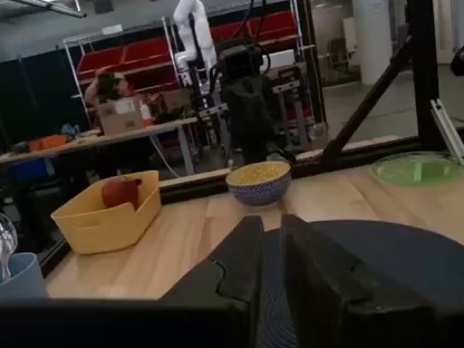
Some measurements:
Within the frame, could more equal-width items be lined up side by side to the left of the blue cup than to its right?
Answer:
no
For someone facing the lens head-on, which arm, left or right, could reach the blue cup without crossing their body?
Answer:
right
